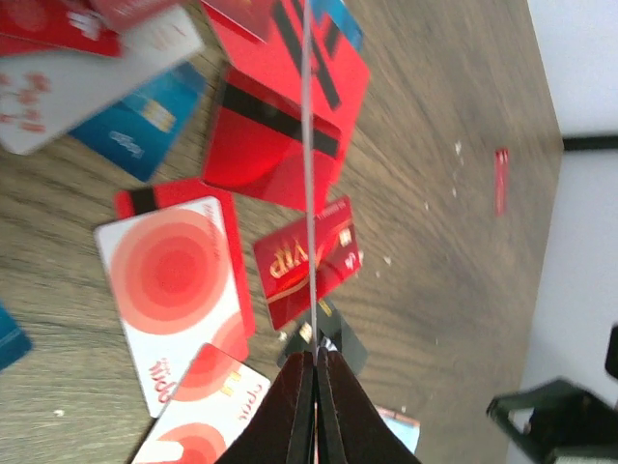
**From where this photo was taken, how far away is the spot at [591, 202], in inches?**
About 30.4 in.

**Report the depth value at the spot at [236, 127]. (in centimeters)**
About 17.8 cm.

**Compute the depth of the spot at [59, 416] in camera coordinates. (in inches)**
About 5.3 in.

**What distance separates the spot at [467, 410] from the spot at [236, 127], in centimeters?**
About 47.5 cm.

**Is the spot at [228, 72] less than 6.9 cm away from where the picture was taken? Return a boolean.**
False

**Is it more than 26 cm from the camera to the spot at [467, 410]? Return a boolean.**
True

